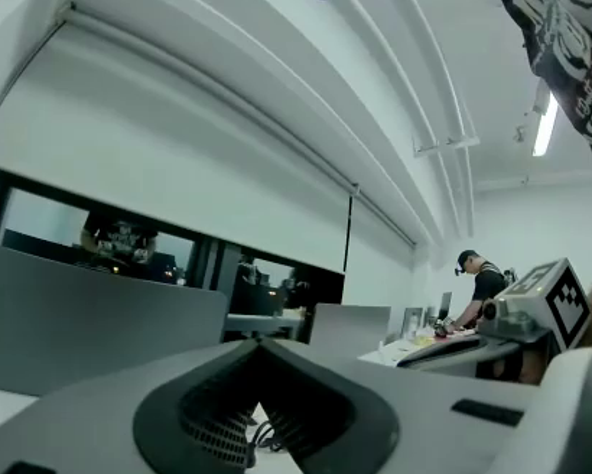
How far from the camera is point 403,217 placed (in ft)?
6.583

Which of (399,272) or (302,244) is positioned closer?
(302,244)

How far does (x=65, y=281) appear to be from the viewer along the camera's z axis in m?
0.217

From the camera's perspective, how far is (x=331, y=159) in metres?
1.266

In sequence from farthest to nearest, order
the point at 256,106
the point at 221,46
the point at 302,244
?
1. the point at 302,244
2. the point at 256,106
3. the point at 221,46

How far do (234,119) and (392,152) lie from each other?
1.092 metres

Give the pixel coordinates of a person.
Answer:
(481,289)

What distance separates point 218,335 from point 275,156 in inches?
32.65

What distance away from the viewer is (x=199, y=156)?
27.80 inches

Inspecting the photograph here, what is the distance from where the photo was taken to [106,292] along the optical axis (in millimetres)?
265

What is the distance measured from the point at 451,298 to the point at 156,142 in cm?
367.6

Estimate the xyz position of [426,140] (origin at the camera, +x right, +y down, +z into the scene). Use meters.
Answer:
(0.850, -0.602, 1.268)

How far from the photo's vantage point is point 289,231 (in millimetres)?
1042

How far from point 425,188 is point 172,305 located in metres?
2.333

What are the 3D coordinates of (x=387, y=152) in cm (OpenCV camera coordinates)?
(63.4, -56.7, 141.3)

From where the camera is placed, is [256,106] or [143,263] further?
[256,106]

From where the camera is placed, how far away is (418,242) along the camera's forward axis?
9.053 ft

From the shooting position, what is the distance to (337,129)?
102.4 centimetres
